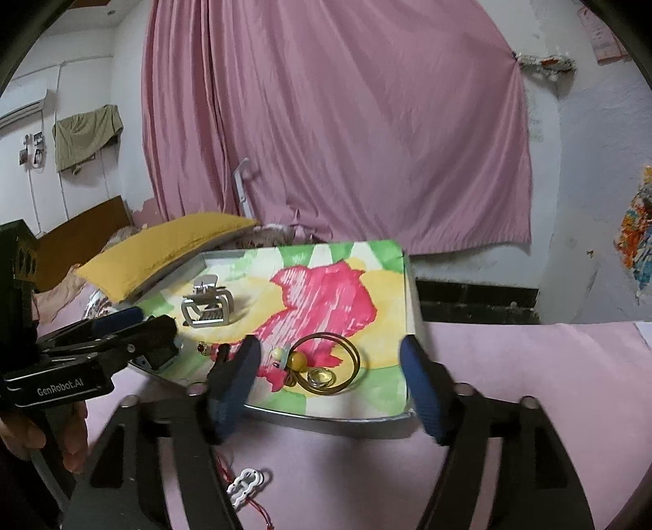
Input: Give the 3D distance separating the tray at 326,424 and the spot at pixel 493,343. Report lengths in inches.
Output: 6.8 in
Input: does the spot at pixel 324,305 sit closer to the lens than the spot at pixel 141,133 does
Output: yes
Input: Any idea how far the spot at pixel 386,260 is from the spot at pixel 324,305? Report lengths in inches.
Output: 4.0 in
